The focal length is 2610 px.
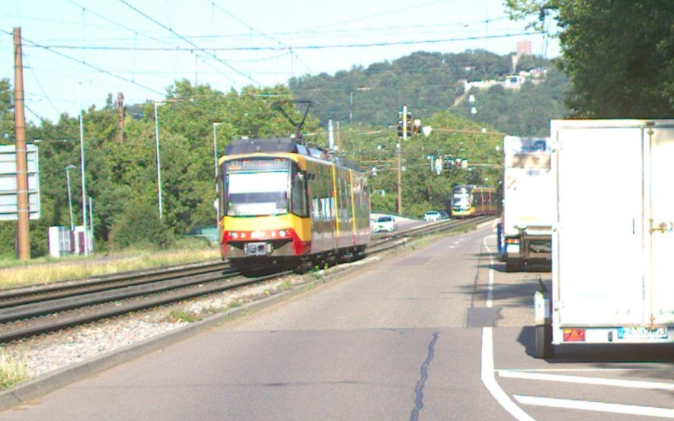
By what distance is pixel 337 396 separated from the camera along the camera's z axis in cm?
2245

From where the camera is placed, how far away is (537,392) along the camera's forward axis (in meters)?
22.7

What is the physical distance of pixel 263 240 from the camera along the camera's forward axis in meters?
72.6

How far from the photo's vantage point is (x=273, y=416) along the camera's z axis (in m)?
20.5

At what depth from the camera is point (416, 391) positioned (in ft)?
75.5

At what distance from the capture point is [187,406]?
2135 centimetres

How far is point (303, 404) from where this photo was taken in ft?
70.6

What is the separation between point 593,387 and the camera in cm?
2320

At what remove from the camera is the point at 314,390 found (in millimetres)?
23306
